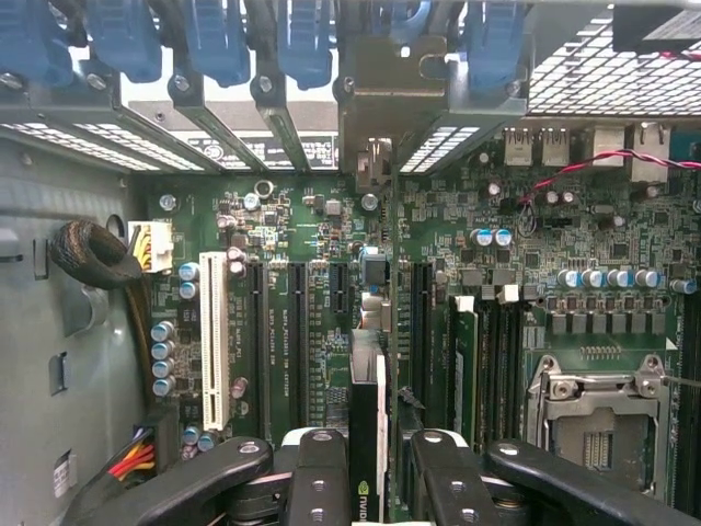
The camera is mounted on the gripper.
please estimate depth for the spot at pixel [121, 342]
Maybe 7.9 inches.
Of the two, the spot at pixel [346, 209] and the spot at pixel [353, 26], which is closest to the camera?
Looks like the spot at pixel [353, 26].
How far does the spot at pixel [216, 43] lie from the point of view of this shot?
It's about 3.6 inches away.
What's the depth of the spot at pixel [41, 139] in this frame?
The spot at pixel [41, 139] sits about 5.3 inches away.
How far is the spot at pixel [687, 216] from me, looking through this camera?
8.7 inches.
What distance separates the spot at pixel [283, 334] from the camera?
I'd say 8.6 inches.
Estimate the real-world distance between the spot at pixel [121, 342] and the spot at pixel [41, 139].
Looks like 4.0 inches.
